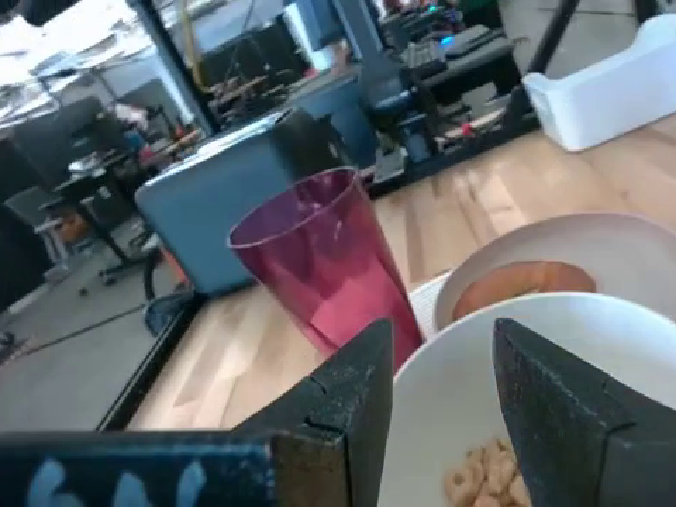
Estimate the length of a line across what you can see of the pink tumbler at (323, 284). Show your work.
Actual size ≈ 7.2 cm
Edges: (281, 302), (390, 256)
Size in the image = sqrt((390 - 281)^2 + (302 - 256)^2) = 118 px
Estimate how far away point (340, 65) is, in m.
1.169
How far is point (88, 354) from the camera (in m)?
3.365
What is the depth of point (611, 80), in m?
0.506
